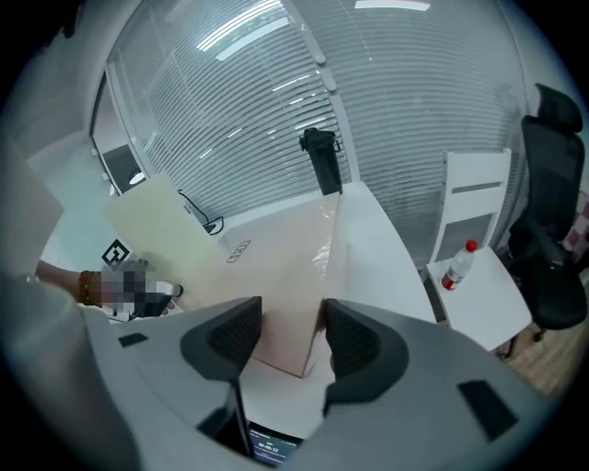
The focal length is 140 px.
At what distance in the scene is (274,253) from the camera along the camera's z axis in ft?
0.46

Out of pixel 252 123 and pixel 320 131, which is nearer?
pixel 320 131

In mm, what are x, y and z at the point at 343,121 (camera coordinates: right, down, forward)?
(154, -352, 360)

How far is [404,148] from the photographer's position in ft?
1.19

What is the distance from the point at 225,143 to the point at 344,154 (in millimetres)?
469

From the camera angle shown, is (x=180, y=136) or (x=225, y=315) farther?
(x=180, y=136)

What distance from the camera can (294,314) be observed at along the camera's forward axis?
0.10 meters

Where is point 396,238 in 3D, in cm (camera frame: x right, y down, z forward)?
(19.2, 1.2, 23.1)

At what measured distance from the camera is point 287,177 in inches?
20.55

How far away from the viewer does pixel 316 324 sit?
85mm

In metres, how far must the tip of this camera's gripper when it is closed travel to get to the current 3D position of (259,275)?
0.04

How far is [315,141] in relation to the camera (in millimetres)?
329

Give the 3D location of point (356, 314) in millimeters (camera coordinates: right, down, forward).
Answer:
(33, 43, 64)

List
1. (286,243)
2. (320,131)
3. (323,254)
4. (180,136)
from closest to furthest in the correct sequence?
(323,254) < (286,243) < (320,131) < (180,136)

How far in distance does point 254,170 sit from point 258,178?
37 mm

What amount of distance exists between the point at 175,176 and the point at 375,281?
3.197ft

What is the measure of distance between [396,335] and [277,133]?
1.853 feet

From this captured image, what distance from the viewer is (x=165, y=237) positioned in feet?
1.14

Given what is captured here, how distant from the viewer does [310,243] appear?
132 mm

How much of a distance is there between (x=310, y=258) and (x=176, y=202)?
0.52m

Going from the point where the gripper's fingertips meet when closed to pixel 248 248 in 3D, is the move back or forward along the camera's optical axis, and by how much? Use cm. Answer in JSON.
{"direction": "forward", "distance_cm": 6.4}

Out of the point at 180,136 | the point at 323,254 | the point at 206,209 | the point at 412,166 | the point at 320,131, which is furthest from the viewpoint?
the point at 206,209

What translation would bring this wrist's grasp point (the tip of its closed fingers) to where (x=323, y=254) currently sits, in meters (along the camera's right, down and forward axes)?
(0.032, -0.034, 0.013)

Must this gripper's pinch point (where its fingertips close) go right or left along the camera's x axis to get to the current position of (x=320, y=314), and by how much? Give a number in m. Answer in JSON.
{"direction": "right", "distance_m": 0.025}

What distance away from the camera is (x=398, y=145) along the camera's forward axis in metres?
0.36

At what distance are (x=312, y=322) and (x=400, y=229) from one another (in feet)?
2.21
